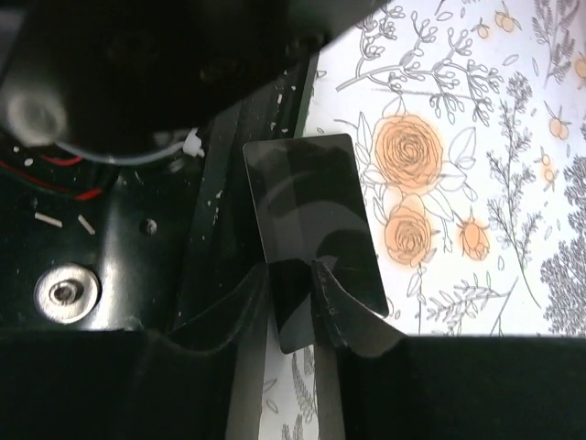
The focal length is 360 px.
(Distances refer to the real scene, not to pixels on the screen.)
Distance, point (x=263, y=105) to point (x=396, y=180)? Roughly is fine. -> 7 centimetres
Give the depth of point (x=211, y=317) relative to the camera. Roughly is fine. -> 9 centimetres
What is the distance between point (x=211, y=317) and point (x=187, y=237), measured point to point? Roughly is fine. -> 6 centimetres
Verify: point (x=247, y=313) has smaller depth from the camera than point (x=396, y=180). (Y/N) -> Y
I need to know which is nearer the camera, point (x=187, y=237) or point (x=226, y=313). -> point (x=226, y=313)
